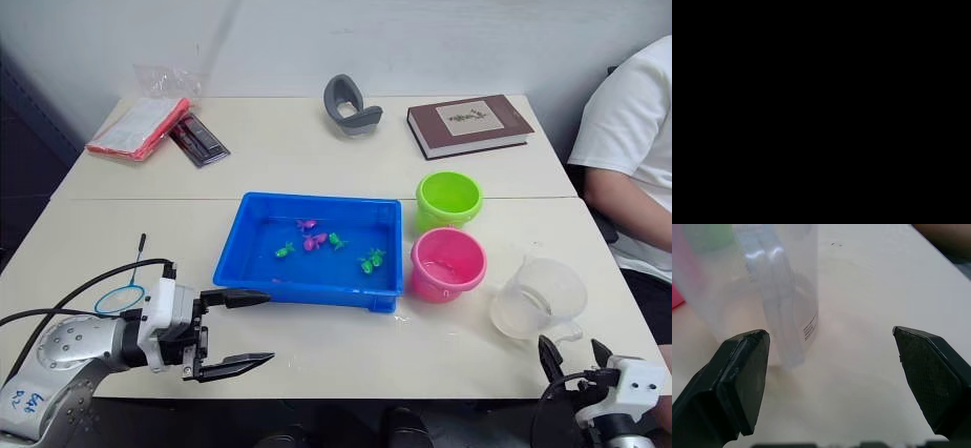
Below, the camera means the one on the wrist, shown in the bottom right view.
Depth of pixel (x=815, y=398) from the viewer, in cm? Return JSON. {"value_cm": 12.3}
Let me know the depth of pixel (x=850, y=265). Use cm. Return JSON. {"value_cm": 22.7}
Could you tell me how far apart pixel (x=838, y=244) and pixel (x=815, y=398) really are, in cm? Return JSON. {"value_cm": 22.4}
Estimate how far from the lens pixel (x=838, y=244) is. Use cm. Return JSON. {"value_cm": 26.3}
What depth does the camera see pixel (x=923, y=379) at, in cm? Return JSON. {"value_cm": 7.3}
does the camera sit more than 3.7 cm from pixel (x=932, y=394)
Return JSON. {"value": true}
